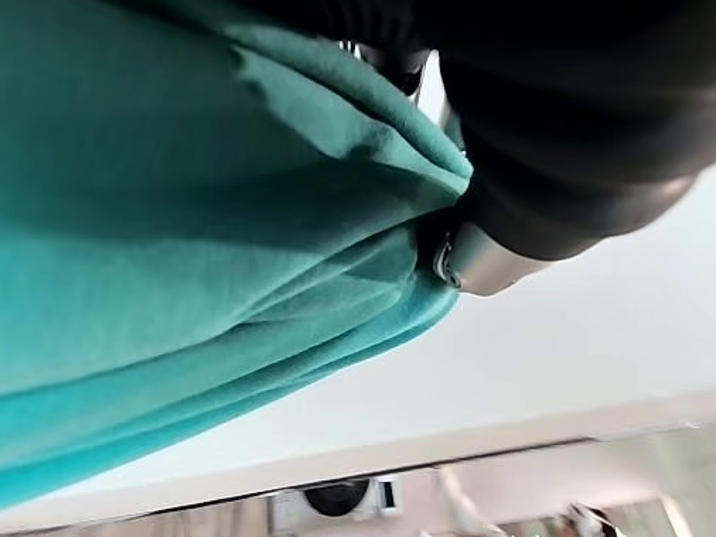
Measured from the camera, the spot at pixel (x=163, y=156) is 8 cm away.
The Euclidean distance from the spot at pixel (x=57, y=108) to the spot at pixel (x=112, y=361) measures 4 cm.
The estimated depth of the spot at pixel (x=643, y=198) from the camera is 6 cm.
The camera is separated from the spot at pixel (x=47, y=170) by 7 cm.
